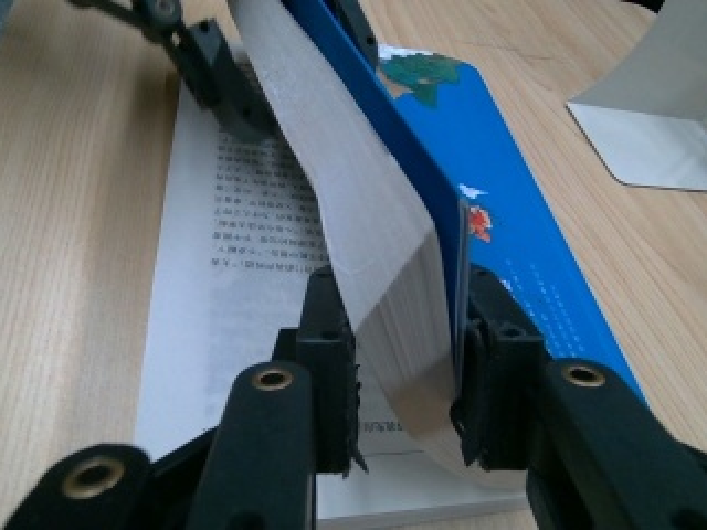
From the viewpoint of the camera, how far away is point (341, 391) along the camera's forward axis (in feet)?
0.243

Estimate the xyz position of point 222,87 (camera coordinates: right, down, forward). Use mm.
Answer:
(-43, -59, 158)

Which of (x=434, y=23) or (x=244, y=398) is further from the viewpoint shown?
(x=434, y=23)

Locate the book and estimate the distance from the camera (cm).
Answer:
(376, 221), 8.7 cm

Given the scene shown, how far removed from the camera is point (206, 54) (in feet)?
0.510

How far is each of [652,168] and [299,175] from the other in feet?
0.812

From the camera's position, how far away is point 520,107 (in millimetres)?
335

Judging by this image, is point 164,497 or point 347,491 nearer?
point 164,497

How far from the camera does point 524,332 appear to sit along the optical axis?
0.075 metres

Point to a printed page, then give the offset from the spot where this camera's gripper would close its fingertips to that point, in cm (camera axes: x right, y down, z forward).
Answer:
[233, 232], offset (-6.2, -2.0, 9.6)

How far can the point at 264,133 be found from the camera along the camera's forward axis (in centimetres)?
16.9

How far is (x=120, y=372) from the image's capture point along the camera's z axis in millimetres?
160

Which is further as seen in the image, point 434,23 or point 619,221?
point 434,23

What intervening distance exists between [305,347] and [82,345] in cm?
12.4

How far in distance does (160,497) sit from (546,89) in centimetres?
38.2

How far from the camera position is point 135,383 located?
0.159 m

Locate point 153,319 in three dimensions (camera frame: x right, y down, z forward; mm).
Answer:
(-73, 20, 175)

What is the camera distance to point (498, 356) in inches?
2.89

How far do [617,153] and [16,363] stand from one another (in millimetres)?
352
